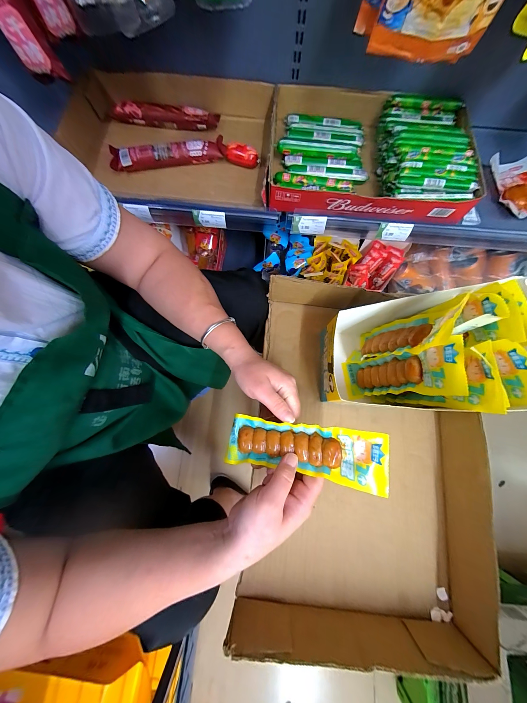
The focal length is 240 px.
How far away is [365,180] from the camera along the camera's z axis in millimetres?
518

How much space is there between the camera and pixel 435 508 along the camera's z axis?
1.062 ft

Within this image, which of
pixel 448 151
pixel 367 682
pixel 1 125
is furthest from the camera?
pixel 367 682

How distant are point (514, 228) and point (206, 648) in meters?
1.312

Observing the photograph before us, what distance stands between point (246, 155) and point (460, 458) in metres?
0.671

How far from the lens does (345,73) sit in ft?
1.817

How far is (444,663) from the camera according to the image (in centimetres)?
24.1

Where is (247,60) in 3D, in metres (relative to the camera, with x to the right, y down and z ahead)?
(-0.036, -0.639, 0.518)

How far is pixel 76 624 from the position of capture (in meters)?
0.218

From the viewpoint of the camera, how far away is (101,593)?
0.222 metres

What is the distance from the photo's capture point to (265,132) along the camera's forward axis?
0.599 meters

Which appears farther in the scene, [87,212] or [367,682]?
[367,682]

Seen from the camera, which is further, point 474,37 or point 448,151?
point 448,151

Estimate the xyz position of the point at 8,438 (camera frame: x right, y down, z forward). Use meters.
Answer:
(-0.209, 0.071, 0.193)

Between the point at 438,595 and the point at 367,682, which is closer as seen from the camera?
the point at 438,595

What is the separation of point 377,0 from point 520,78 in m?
0.404

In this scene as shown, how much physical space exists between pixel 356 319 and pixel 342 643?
36.4 centimetres

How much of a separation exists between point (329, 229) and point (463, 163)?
266 mm

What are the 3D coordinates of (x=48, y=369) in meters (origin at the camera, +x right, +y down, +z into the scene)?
(-0.184, 0.016, 0.202)

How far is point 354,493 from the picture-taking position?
12.78 inches

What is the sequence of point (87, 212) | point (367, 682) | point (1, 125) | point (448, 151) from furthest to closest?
point (367, 682) > point (448, 151) > point (87, 212) > point (1, 125)

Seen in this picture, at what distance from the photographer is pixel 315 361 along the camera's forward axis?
0.373 meters

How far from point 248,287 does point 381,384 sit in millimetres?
244
